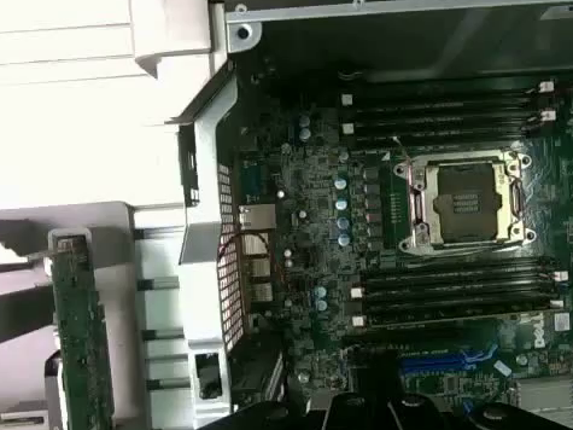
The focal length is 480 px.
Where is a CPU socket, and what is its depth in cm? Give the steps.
Position in the image: (466, 196)
Edges: (409, 206), (523, 198)
Size in pixels = sqrt((523 - 409)**2 + (206 - 198)**2) = 114 px
True size ~ 8.5 cm
Distance = focal length * true size / size in pixels = 480 * 8.5 / 114 = 35.8 cm
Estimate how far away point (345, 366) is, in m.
0.355
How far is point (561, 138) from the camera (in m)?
0.351
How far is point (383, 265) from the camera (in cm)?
35.2
